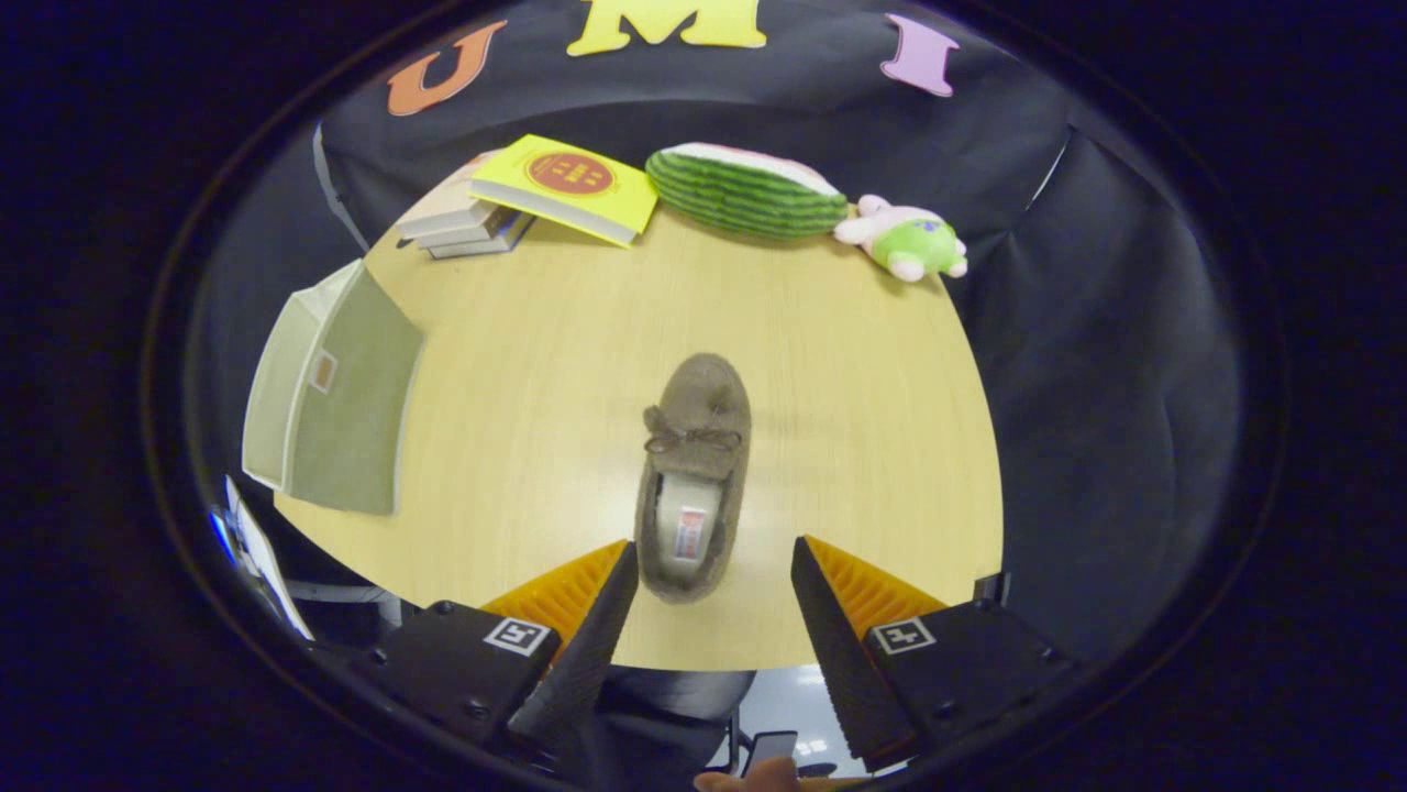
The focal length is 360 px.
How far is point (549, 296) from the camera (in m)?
0.392
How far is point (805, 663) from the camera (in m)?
0.241
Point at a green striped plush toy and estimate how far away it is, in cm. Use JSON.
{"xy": [754, 194], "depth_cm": 35.7}
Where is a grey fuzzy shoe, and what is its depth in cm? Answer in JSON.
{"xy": [700, 419], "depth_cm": 26.1}
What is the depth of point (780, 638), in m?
0.254
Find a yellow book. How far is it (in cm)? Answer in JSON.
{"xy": [544, 177], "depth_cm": 34.4}
